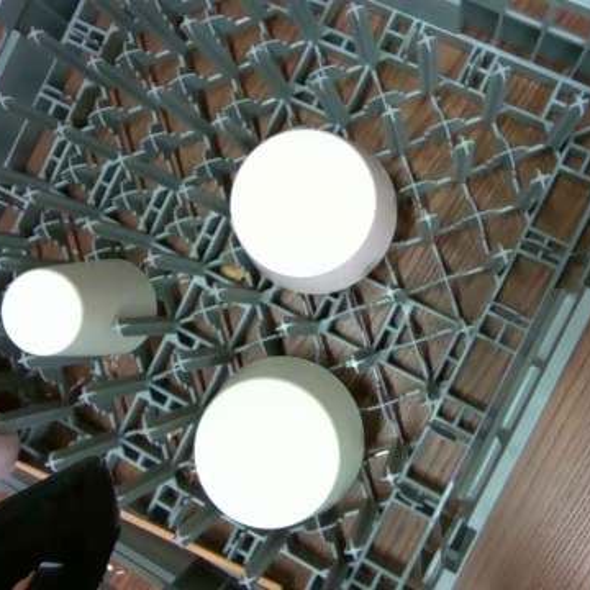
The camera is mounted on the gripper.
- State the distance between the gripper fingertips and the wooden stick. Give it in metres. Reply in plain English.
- The fingertips are 0.391 m from the wooden stick.
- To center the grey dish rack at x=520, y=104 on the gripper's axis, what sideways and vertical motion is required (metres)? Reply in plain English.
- Move 0.118 m right and 0.033 m up.
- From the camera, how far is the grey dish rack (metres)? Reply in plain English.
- Roughly 0.419 m.
